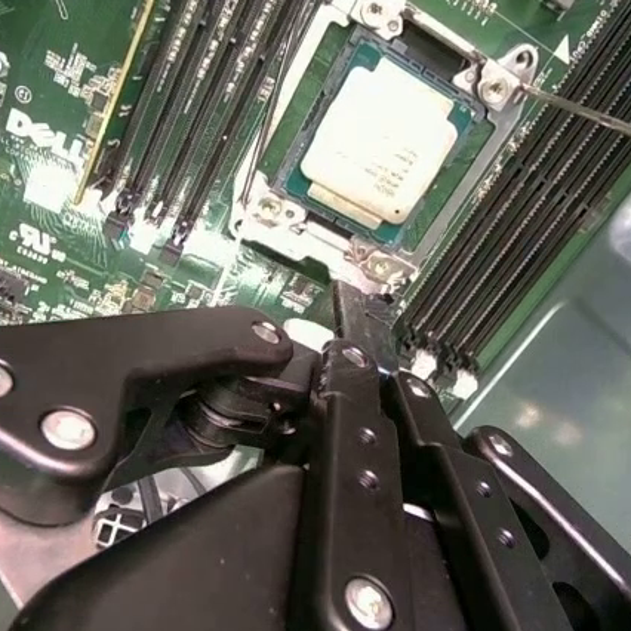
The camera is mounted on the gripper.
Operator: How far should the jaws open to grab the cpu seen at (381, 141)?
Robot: Roughly 1.7 in.
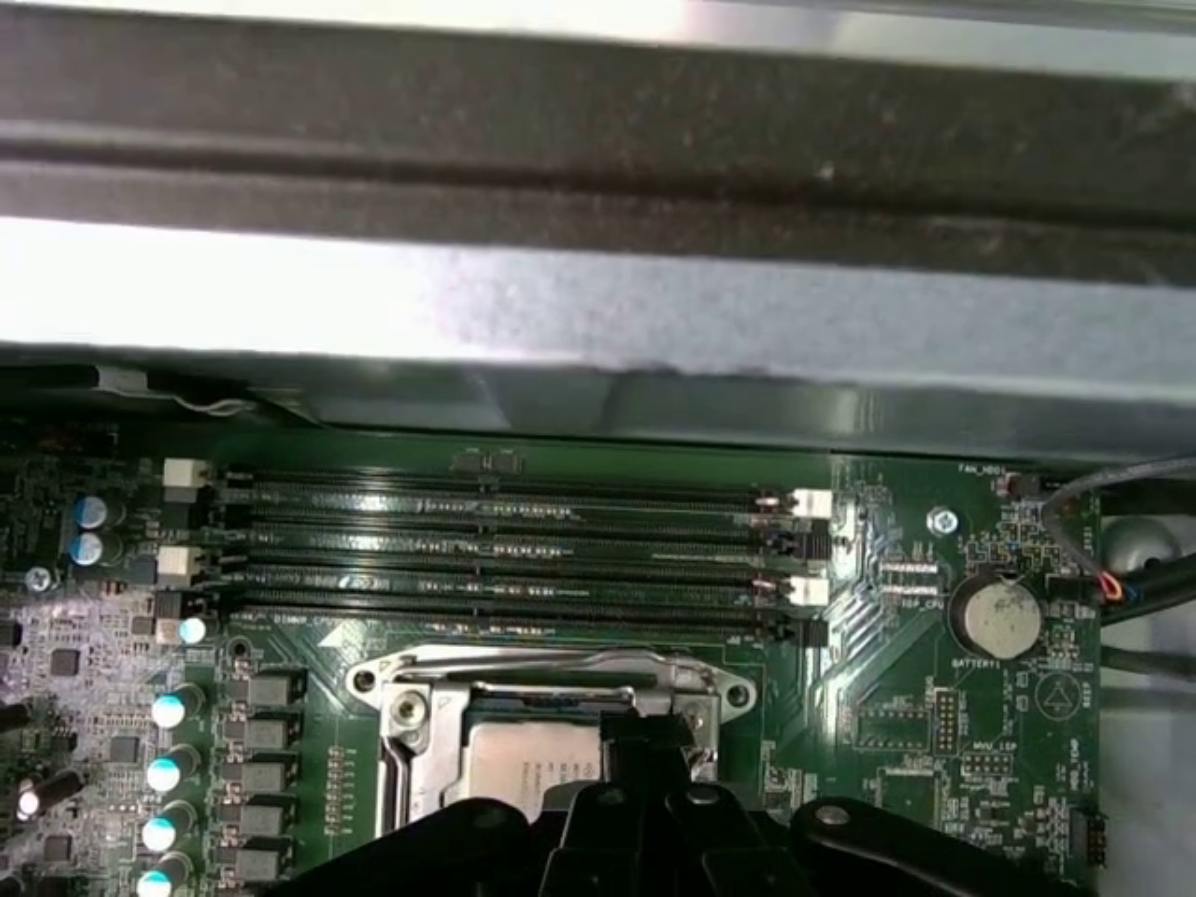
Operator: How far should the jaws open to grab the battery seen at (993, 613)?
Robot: Roughly 0.9 in.
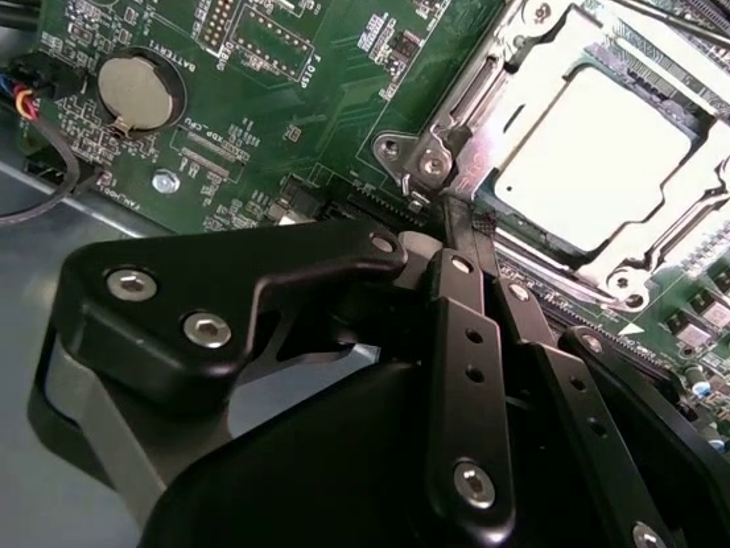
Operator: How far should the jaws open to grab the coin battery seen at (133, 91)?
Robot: Roughly 0.9 in.
